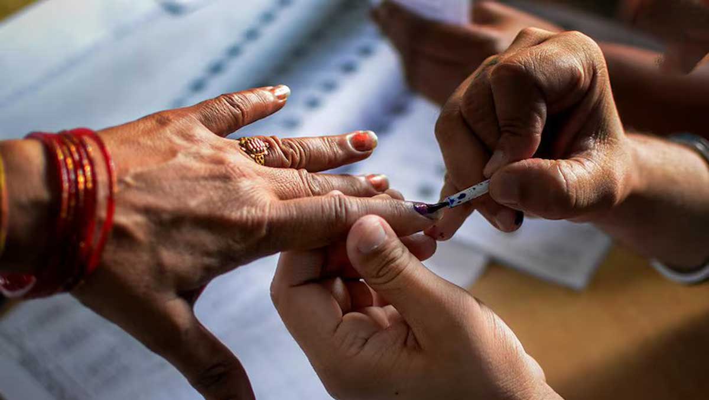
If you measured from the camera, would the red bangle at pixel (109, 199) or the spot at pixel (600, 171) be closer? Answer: It's the red bangle at pixel (109, 199).
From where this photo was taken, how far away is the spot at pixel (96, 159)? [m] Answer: Close to 0.418 meters.
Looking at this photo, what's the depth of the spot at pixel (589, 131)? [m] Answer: Roughly 0.521 meters.
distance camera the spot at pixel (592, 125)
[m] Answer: Approximately 0.521 meters.
